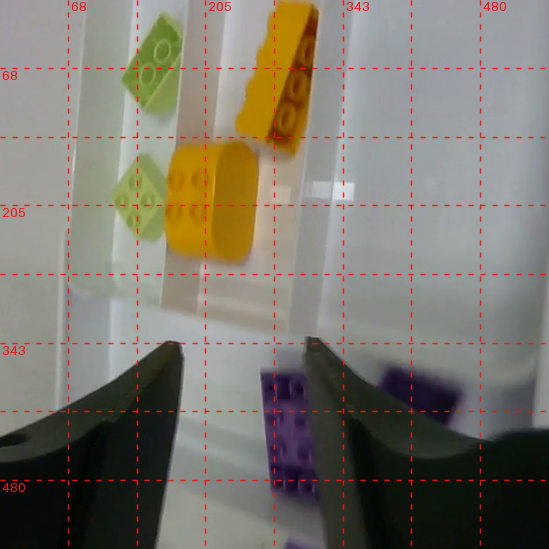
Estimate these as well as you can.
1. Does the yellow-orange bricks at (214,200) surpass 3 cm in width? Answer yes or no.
Yes
